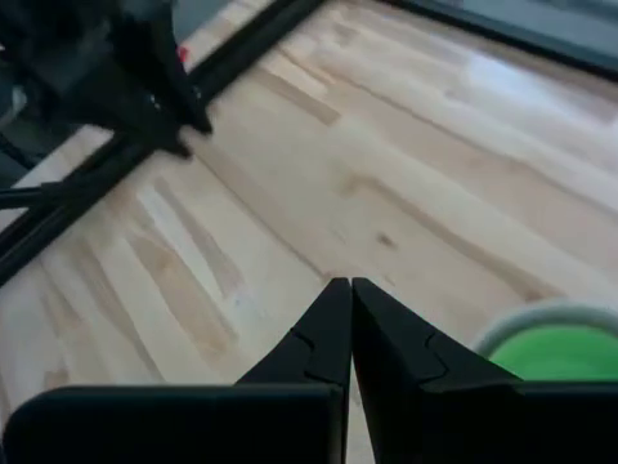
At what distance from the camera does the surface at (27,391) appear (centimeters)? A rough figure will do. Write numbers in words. forty-eight centimetres
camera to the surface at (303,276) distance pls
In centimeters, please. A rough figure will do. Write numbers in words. forty-three centimetres
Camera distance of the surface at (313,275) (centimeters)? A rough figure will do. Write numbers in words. forty-three centimetres
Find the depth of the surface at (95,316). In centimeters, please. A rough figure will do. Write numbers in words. fifty centimetres
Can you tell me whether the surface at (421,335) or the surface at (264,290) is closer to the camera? the surface at (421,335)
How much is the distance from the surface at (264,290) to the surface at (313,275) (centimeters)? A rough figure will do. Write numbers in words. six centimetres
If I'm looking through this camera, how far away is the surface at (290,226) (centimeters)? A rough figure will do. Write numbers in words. forty-seven centimetres
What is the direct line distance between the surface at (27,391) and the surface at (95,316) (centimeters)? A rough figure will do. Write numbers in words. eleven centimetres
